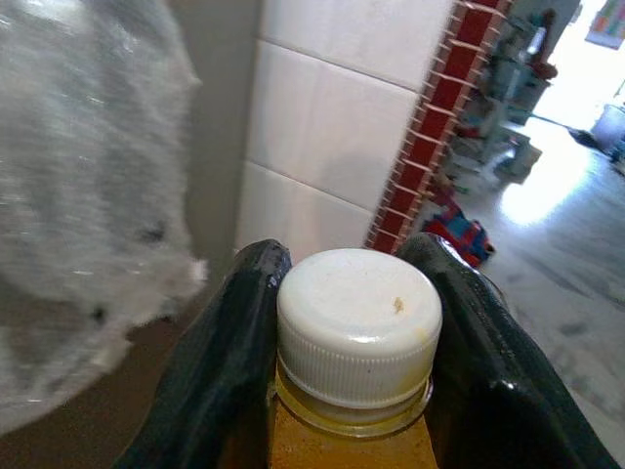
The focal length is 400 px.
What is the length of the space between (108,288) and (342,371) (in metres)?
0.300

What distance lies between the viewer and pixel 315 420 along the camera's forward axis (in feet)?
0.220

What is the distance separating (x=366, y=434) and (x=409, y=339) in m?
0.019

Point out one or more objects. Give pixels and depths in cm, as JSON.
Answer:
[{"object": "white tiled wall", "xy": [333, 127], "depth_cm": 72.3}, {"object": "orange bottle", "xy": [354, 391], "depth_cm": 6.2}, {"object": "white-capped bottle", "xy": [357, 327], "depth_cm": 6.1}]

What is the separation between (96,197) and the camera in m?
0.274

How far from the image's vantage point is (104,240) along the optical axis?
11.41 inches

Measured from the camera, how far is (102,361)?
1.172 feet

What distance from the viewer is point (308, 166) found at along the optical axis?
77.6 cm

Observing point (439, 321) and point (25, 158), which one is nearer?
point (439, 321)

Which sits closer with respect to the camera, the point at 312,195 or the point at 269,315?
the point at 269,315

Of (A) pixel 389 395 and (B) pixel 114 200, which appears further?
(B) pixel 114 200

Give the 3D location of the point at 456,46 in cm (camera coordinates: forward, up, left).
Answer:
(59.1, 27.6, -22.0)

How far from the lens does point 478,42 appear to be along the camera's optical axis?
57.9 centimetres

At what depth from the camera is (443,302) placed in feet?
0.226

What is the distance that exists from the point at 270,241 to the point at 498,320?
0.155 ft

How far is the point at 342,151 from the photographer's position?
28.97 inches

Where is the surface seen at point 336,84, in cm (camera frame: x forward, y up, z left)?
(68.8, 25.4, -4.5)

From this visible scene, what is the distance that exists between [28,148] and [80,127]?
0.038m
